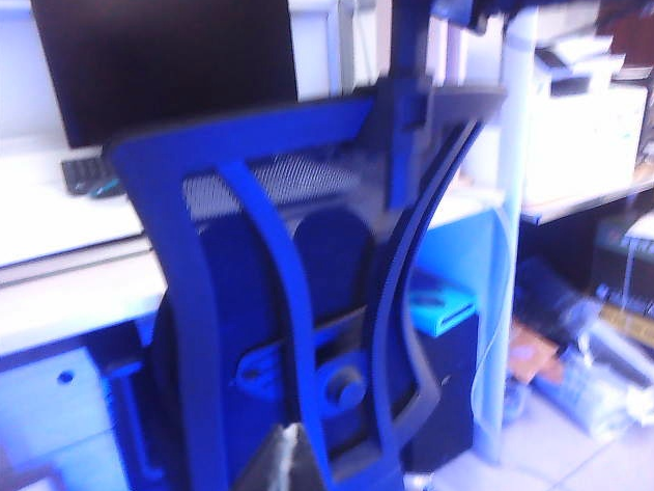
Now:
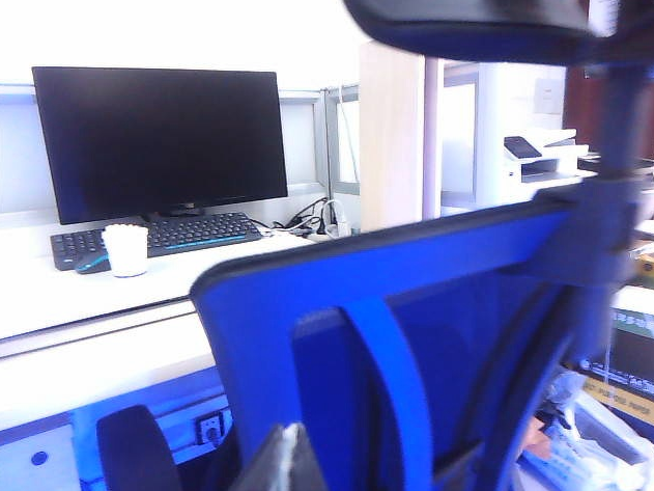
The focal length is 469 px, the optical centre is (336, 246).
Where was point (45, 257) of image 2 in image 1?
[55, 183]
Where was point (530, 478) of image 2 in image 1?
[539, 403]
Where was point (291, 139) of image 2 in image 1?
[304, 58]
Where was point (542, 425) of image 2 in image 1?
[554, 351]
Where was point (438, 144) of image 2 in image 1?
[463, 58]
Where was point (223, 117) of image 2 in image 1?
[230, 32]
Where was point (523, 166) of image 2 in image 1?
[555, 82]
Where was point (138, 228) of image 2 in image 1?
hidden
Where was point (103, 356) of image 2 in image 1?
[118, 278]
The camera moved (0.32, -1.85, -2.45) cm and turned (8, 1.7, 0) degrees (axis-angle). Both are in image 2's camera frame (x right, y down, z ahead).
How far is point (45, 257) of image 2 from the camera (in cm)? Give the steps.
Same point in image 1: (55, 183)
Lens distortion: small
Corrected for the turn = (55, 183) rotated by (-8, -1.7, 0) degrees = (38, 248)
Disparity in y = 248 − 257 = -9 px, too small to triangulate
Depth ≈ 110.9 cm
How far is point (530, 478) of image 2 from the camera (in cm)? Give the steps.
Same point in image 1: (539, 403)
Lens distortion: small
Corrected for the turn = (539, 403) rotated by (-8, -1.7, 0) degrees = (534, 477)
Disparity in x = 534 − 530 = 4 px, too small to triangulate
Depth ≈ 144.0 cm
